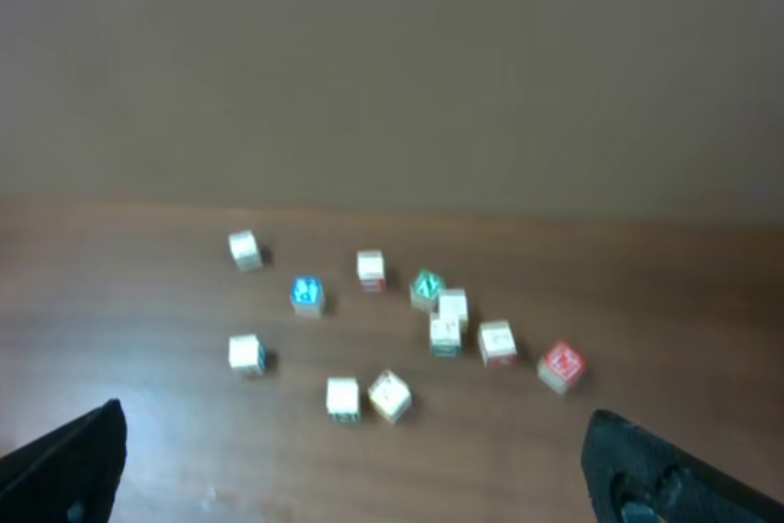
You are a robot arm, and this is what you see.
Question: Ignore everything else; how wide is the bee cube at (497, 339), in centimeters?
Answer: I'd put it at 3.6 centimeters.

